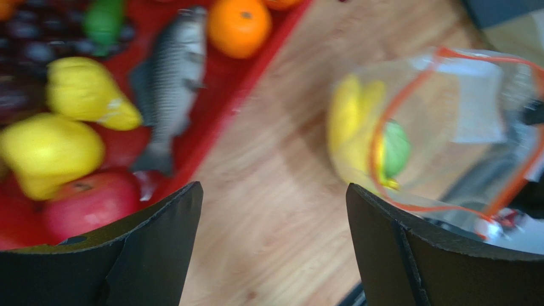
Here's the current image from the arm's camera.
Which way to the orange near [239, 17] from the tool tip, left or right? left
how far till the fingertips are even with the red tray near [222, 71]
No need to be exact. Write numbers in words. twenty-four centimetres
Left or right: where is the grey fish near [178, 55] relative to the jaws? left
sideways move needed to align with the red tray near [222, 71]? No need to be exact. Write numbers in words. seven centimetres left
